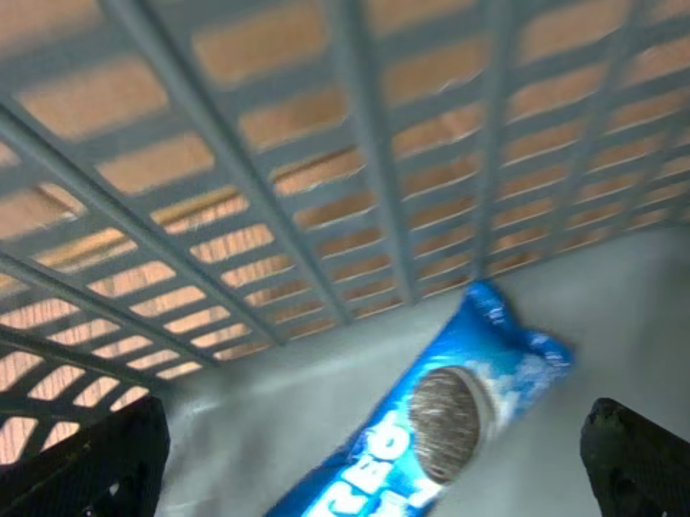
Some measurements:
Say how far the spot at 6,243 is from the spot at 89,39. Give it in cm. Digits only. 7.2
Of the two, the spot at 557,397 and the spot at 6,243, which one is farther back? spot at 557,397
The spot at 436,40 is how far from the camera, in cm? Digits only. 10.2
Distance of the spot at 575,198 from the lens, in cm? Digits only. 18.5
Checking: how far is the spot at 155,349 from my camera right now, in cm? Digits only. 21.7
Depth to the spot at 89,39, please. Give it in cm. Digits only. 8.6
